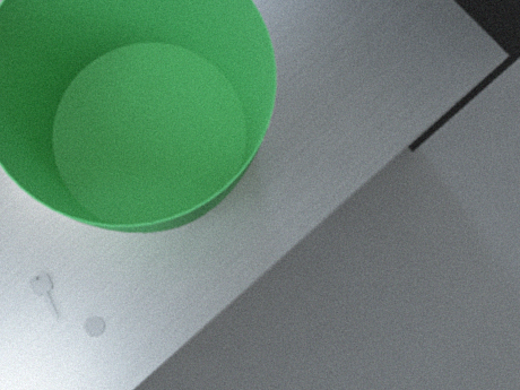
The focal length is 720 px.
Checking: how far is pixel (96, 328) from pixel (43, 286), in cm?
approx. 7 cm

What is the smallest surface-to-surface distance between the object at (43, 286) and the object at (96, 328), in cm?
approx. 3 cm

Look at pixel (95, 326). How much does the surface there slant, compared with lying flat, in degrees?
approx. 0°

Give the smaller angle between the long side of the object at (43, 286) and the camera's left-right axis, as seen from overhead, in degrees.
approx. 64°

